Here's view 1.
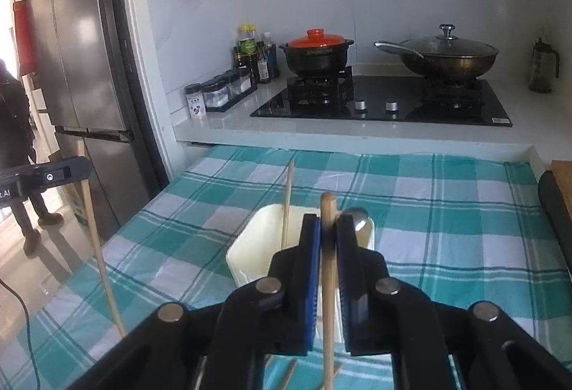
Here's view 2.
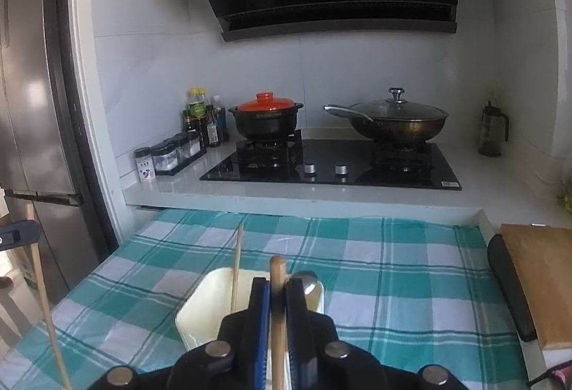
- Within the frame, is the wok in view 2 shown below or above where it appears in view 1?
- below
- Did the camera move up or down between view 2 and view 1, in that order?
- down
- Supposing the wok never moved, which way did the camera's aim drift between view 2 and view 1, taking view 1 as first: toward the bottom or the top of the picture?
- the top
